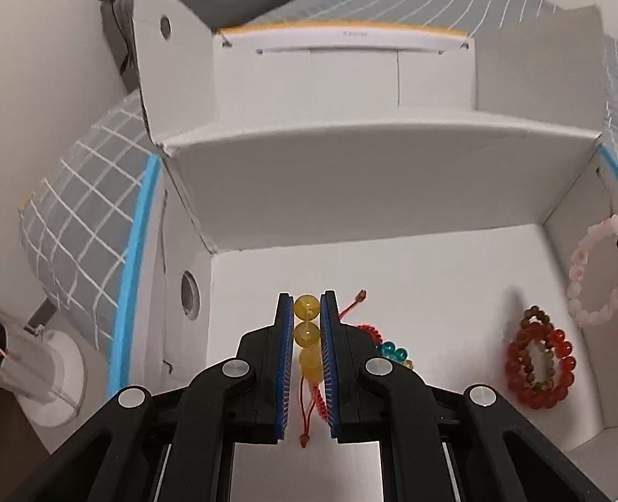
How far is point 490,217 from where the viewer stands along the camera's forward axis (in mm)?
266

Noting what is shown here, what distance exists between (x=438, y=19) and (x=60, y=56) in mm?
890

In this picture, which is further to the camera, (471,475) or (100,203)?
(100,203)

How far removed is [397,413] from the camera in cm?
6.2

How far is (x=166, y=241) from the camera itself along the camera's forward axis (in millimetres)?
180

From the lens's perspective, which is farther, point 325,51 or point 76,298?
point 325,51

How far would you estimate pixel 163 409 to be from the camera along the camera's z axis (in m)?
0.069

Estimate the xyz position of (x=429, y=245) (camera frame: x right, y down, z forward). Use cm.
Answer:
(10.4, -0.4, 27.7)

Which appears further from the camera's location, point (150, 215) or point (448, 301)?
point (448, 301)

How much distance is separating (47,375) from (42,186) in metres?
0.615

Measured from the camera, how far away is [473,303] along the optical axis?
248mm

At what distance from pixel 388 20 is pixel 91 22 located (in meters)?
0.693

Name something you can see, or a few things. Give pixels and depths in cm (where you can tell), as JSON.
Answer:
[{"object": "red bead bracelet", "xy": [541, 369]}, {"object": "open white box", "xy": [362, 195], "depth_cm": 23.0}, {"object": "yellow bead bracelet", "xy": [307, 331]}]

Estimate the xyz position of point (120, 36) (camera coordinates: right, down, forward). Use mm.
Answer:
(-421, -468, 543)

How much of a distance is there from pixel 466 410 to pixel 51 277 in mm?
397

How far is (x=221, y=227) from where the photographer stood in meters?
0.247

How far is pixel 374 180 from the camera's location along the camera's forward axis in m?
0.218

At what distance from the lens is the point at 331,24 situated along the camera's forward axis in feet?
1.115
